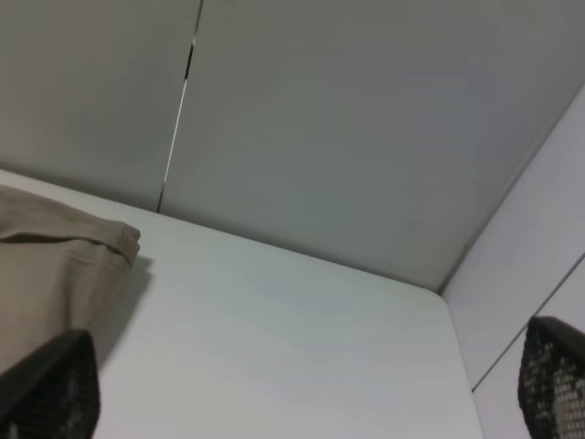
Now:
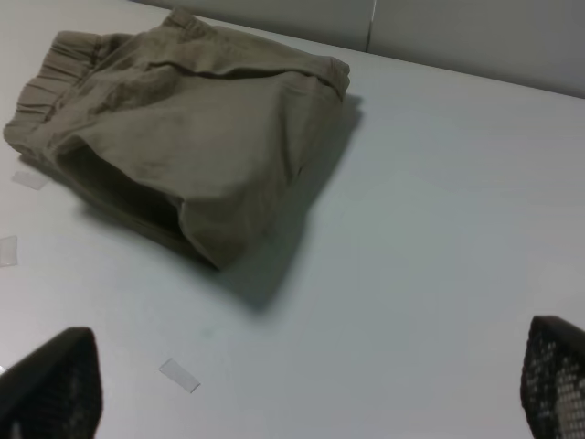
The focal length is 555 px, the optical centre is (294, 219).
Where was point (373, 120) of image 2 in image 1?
[162, 282]
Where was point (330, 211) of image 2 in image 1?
[113, 384]
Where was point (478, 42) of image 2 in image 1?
[257, 212]
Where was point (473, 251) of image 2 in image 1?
[251, 416]
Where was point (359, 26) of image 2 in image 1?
[151, 189]
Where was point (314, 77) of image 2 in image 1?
[103, 245]
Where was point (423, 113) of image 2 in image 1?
[209, 276]
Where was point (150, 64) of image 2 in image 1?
out of view
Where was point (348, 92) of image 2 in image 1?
[139, 255]
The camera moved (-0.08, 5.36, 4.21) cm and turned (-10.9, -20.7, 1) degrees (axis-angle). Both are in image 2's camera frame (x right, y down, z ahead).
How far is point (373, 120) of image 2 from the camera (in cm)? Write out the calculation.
Same point in image 1: (162, 282)
Lens distortion: small
With the camera's turn undone = (162, 282) rotated by (10.9, 20.7, -1) degrees = (366, 175)
Shift in y = 175 − 120 = 55 px
Pixels from centre = 175 − 219 = -44 px
Depth = (focal length × move down − pixels from centre × move ahead) / shift = (555 × 5.36 − (-44) × 4.21) / 55 = (2974.8 − (-185.24)) / 55 = 3160.04 / 55 = 57.5 cm
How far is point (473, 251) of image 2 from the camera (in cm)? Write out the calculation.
Same point in image 1: (251, 416)
Lens distortion: small
With the camera's turn undone = (251, 416) rotated by (10.9, 20.7, -1) degrees = (456, 306)
Shift in y = 306 − 251 = 55 px
Pixels from centre = 306 − 219 = 87 px
Depth = (focal length × move down − pixels from centre × move ahead) / shift = (555 × 5.36 − 87 × 4.21) / 55 = (2974.8 − 366.27) / 55 = 2608.53 / 55 = 47.4 cm
